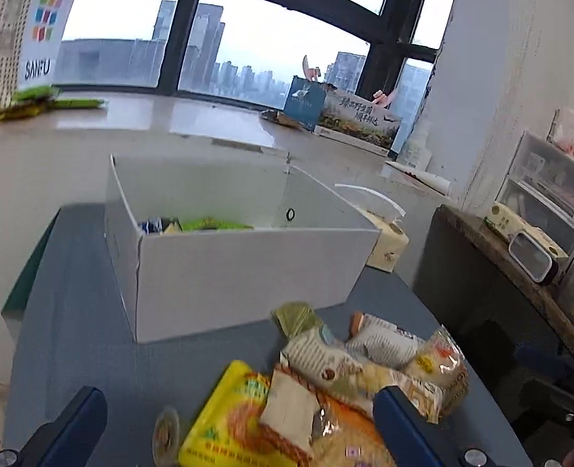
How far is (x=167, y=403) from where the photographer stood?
0.226 m

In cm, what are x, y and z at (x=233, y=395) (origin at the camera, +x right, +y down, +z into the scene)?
(-4.0, 12.5, 22.7)

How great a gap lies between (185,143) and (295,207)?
0.205m

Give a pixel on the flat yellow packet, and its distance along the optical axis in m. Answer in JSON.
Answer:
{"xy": [233, 436], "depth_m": 0.189}

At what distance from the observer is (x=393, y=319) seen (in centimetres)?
45.1

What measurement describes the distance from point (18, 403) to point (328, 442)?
0.260m

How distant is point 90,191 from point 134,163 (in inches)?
5.88

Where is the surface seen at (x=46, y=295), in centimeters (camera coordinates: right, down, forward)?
(-25.8, 5.7, 27.5)

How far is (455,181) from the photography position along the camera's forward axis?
2.805 feet

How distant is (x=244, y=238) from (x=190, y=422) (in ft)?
0.509

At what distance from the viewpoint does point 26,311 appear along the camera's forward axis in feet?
0.815

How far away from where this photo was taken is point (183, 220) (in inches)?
18.12

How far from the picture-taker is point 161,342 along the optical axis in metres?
0.281

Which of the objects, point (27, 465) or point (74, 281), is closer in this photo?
point (27, 465)

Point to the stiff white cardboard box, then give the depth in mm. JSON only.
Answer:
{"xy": [248, 272], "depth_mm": 299}

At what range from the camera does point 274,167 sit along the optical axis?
511 mm

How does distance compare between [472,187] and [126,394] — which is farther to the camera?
[472,187]

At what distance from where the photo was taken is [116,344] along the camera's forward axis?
0.258m

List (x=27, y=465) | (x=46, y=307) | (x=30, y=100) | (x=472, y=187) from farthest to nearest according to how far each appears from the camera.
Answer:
(x=472, y=187) > (x=30, y=100) > (x=46, y=307) > (x=27, y=465)
